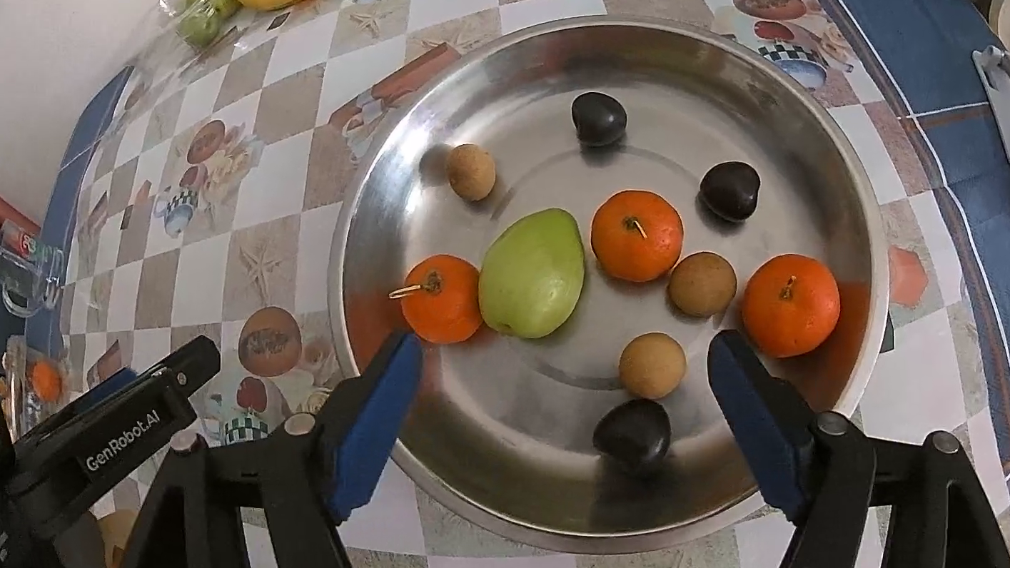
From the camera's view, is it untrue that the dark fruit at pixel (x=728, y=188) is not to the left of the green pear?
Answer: No
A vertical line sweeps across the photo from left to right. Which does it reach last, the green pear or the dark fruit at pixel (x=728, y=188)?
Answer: The dark fruit
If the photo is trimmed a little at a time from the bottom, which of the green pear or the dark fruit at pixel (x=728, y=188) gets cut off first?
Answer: The green pear
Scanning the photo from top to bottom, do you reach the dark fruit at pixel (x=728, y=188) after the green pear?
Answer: No
